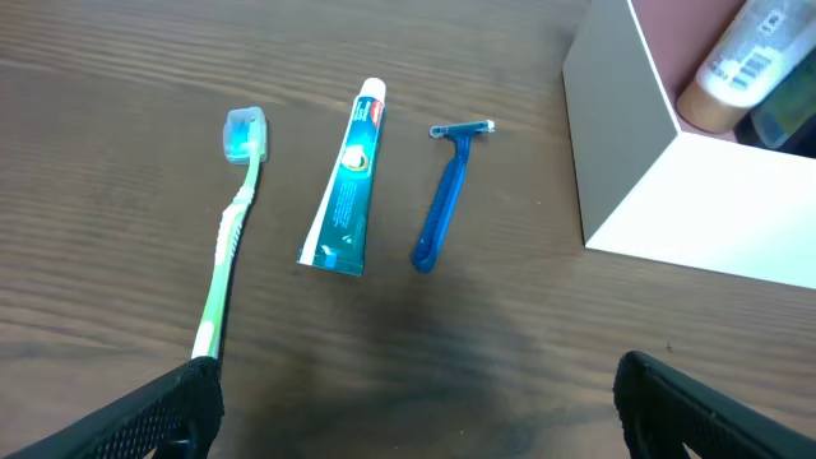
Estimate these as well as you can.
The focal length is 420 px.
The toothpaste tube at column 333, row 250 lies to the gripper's left.
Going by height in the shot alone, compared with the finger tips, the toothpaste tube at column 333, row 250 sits higher.
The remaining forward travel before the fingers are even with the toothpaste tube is 5 inches.
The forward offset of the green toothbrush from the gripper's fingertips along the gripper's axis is 7 inches.
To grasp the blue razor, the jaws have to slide right.
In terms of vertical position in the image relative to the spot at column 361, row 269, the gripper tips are further down.
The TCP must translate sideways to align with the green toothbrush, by 4 inches to the left.
